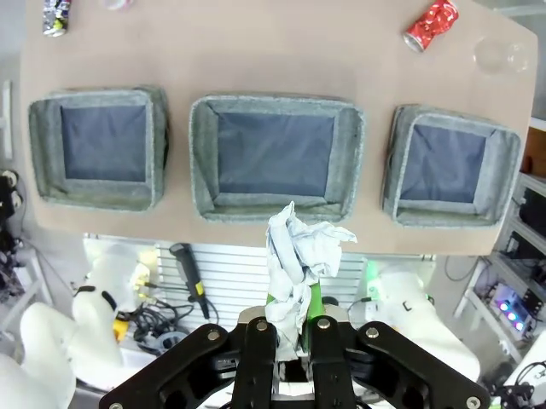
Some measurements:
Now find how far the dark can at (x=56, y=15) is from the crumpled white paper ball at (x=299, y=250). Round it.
About 26 inches.
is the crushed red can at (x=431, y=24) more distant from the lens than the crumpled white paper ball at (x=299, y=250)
Yes
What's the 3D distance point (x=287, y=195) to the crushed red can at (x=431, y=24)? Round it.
I get 17 inches.
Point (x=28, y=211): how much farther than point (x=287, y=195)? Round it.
Point (x=28, y=211) sits 37 inches further back.
